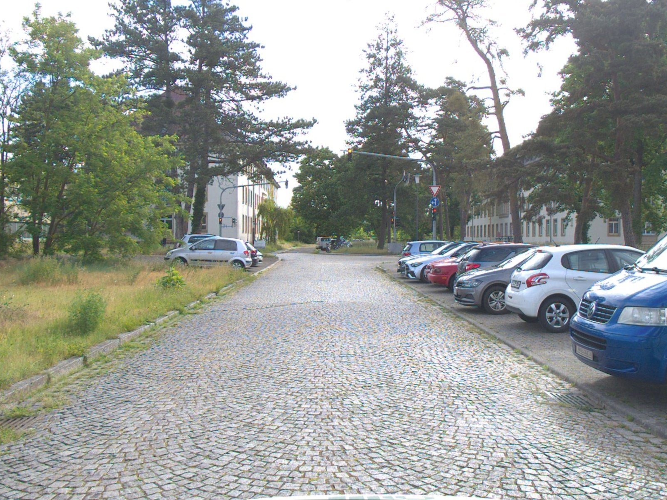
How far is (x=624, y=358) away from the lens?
667 cm

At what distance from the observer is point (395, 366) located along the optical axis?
26.8 feet

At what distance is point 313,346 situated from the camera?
959 centimetres

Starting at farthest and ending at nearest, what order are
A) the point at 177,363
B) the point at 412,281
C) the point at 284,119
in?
the point at 284,119
the point at 412,281
the point at 177,363

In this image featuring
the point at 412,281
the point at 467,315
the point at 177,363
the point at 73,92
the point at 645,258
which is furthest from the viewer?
the point at 73,92

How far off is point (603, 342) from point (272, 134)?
148 ft

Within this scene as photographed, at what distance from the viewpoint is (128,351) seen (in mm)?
9906

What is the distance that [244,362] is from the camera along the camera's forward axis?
842cm

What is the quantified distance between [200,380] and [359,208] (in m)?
64.3

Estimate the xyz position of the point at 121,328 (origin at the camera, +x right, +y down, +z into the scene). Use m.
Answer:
(-3.38, 1.19, 10.80)

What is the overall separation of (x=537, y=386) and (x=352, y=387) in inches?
84.7

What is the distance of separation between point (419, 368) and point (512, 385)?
111cm

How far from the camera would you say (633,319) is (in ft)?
22.2

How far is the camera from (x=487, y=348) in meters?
9.91

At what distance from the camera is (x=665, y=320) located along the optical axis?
6.37 meters

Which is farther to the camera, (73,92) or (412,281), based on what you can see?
(73,92)

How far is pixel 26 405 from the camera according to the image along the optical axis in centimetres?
677

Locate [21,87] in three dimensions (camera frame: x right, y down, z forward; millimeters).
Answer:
(-13496, -6696, 29300)

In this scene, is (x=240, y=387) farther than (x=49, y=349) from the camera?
No

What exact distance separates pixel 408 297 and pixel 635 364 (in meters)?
12.1

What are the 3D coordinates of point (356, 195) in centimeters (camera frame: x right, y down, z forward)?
(243, -551, 7164)

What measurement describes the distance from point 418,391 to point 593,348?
1916 mm

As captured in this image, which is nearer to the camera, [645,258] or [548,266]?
[645,258]
